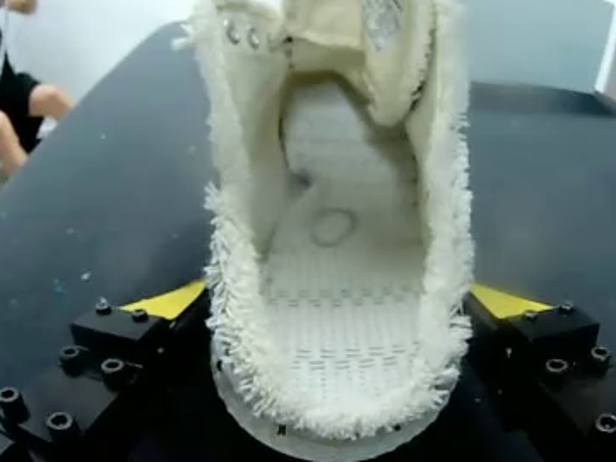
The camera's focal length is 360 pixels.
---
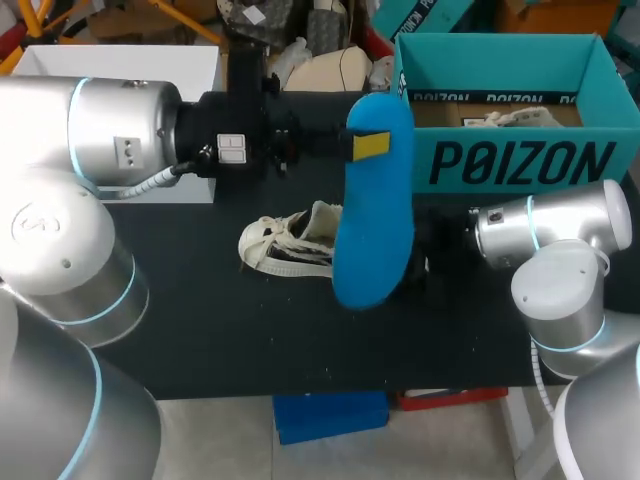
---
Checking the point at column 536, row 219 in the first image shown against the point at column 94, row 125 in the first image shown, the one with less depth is the point at column 536, row 219 in the first image shown.
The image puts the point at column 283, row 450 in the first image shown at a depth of 0.081 meters.
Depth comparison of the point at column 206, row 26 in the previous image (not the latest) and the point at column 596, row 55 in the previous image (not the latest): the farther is the point at column 596, row 55 in the previous image (not the latest).
